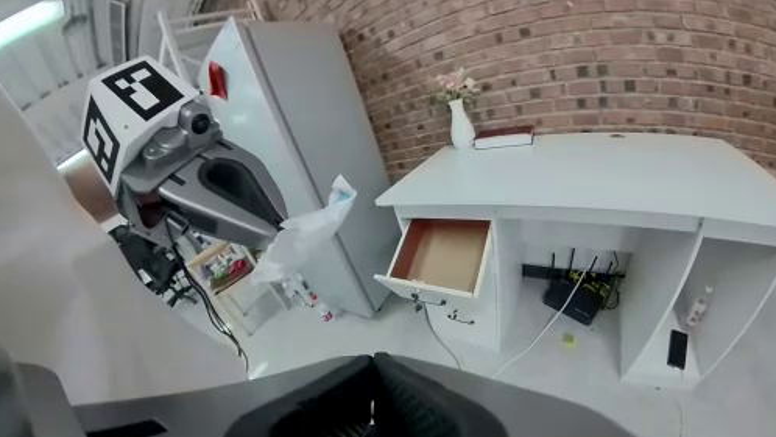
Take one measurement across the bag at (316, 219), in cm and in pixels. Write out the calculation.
True size: about 11.7 cm
Edge pixels: (255, 281), (350, 186)
Size in the image = sqrt((350 - 255)^2 + (281 - 186)^2) = 134 px
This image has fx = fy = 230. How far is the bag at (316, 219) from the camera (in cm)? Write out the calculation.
Depth = focal length * true size / size in the image = 230 * 11.7 / 134 = 20.1 cm
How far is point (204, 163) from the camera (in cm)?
17.1
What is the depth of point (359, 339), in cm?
144.1
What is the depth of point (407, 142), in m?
1.429
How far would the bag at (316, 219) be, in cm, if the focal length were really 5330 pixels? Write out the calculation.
Depth = focal length * true size / size in the image = 5330 * 11.7 / 134 = 465.4 cm
